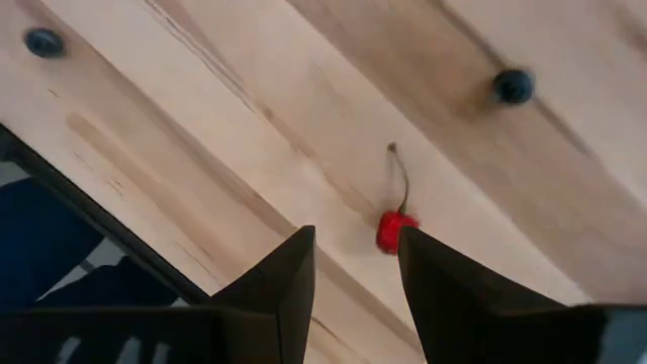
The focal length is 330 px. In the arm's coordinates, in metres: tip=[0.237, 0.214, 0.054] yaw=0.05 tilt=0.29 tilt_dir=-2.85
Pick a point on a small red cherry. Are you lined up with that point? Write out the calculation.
Small red cherry: at (390, 231)
Going straight down, the gripper lands at: (386, 172)
Offset right in the image ≈ 0.006 m
Offset up in the image ≈ -0.028 m
Image right, in the arm's axes = (cos(yaw), sin(yaw)) = (cos(0.05), sin(0.05)) = (0.999, 0.050)
Image up, in the arm's axes = (-sin(yaw), cos(yaw)) = (-0.050, 0.999)
Move = offset right · image right + offset up · image up = 0.006 · (0.999, 0.050) + (-0.028) · (-0.050, 0.999) = (0.007, -0.028) m
New position = tip + move = (0.237, 0.214) + (0.007, -0.028) = (0.244, 0.186) m
Distance to move = √(0.007² + (-0.028)²) = 0.029 m
Lined up (within 0.02 m)? 0.029 ≥ 0.02, so no
